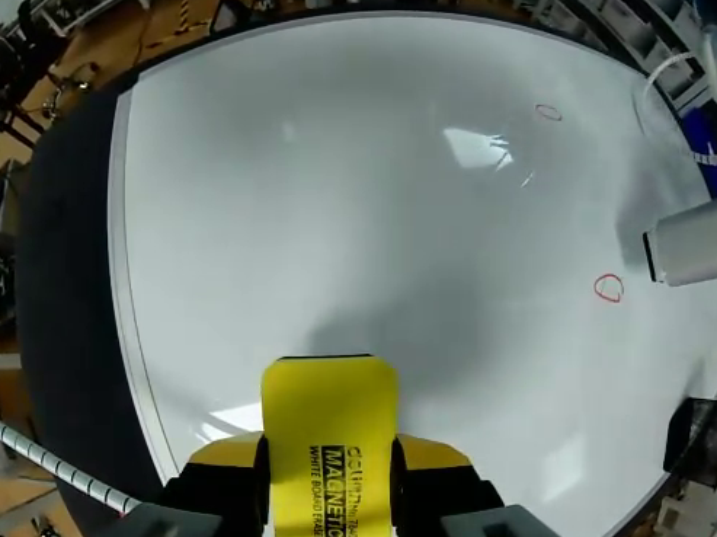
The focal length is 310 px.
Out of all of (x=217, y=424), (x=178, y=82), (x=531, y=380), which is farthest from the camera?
(x=178, y=82)

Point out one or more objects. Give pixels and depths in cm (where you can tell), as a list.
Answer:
- probe [714,242]
- yellow eraser [326,414]: 8.9 cm

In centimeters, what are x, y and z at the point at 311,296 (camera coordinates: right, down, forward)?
(-2.6, 1.5, 16.7)

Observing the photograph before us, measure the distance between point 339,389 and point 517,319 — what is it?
13.5cm

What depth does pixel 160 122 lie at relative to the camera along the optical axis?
0.621 feet

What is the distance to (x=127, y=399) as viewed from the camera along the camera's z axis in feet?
0.470

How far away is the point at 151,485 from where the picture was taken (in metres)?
0.131

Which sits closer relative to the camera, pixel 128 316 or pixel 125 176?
pixel 128 316

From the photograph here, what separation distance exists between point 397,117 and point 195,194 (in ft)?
0.485

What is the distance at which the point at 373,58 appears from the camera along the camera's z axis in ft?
0.706

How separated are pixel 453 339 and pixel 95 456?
266 mm

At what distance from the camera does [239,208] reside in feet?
0.577

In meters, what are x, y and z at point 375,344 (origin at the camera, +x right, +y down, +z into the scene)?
(0.010, 0.041, 0.164)

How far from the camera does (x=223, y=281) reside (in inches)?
6.51

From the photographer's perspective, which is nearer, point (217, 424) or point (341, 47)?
point (217, 424)

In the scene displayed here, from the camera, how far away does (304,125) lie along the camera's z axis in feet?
0.633

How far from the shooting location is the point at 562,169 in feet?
0.677

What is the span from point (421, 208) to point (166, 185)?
17.0 cm
